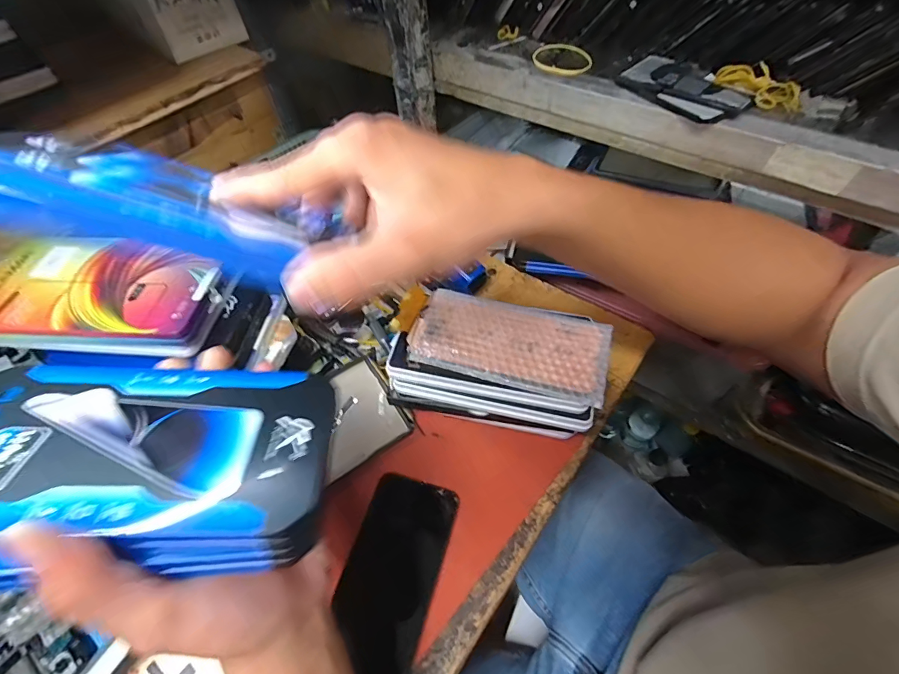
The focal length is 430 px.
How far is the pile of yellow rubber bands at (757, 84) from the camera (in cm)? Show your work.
Endpoints: (722, 67), (800, 111)
True span ≈ 6.6 cm
Span in the image = sqrt((800 - 722)^2 + (111 - 67)^2) = 90 px
Depth = focal length * true span / span in the image = 430 * 6.6 / 90 = 31.5 cm
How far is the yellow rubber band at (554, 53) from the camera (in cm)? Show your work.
Endpoints: (532, 53), (592, 65)
True span ≈ 5.5 cm
Span in the image = sqrt((592 - 532)^2 + (65 - 53)^2) = 61 px
Depth = focal length * true span / span in the image = 430 * 5.5 / 61 = 38.8 cm
